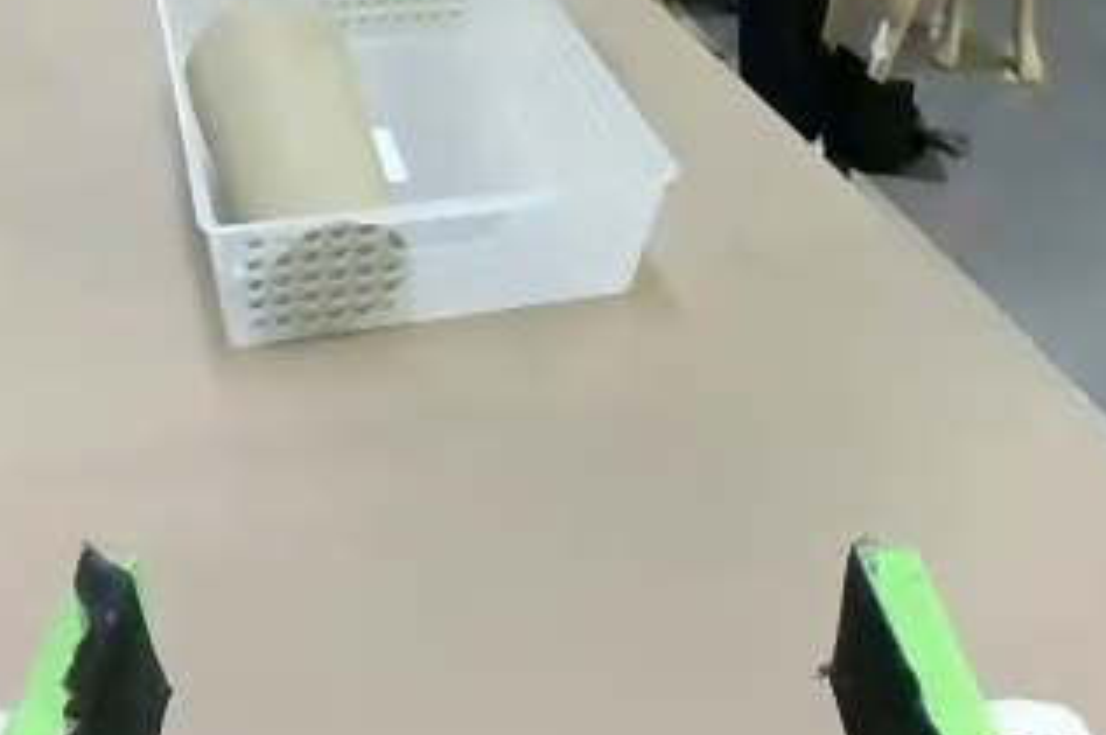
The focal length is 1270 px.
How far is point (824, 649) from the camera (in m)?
0.425
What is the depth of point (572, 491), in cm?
48.8
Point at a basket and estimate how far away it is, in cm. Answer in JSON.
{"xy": [565, 211], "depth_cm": 54.8}
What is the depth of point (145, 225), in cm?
62.5
